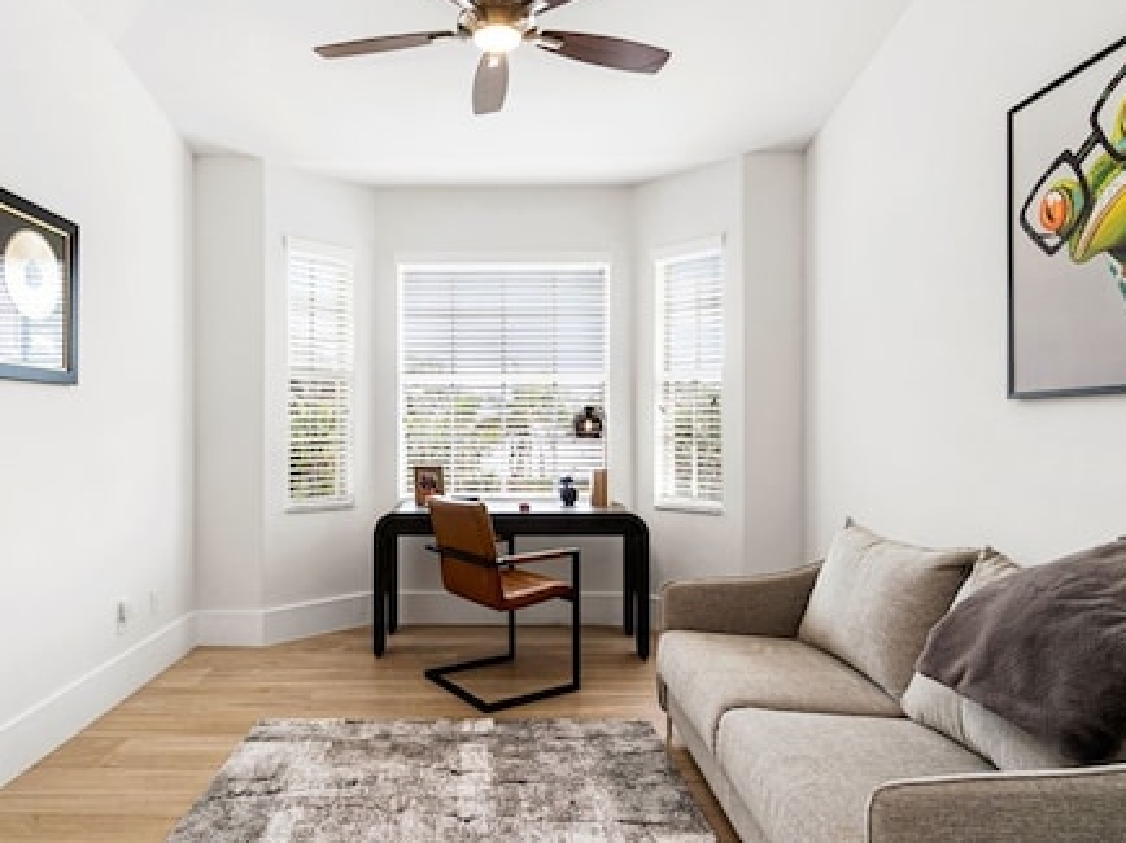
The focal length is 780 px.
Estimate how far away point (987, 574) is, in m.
2.11
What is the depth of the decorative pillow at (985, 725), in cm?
175.3
